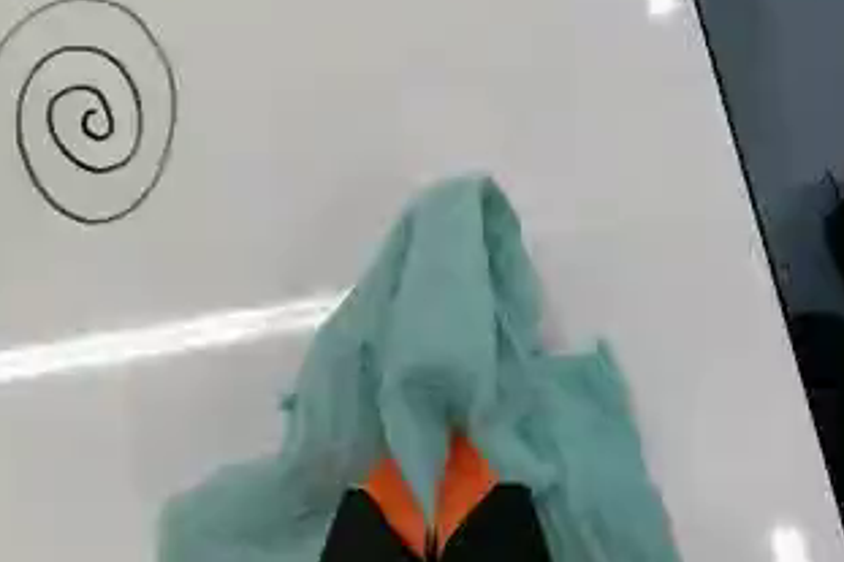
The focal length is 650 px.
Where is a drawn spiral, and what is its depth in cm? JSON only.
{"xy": [85, 63], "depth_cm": 28.3}
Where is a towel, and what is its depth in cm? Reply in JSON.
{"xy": [430, 354], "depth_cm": 19.4}
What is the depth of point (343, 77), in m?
0.283
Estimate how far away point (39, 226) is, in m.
0.275
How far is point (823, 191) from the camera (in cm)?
106.8
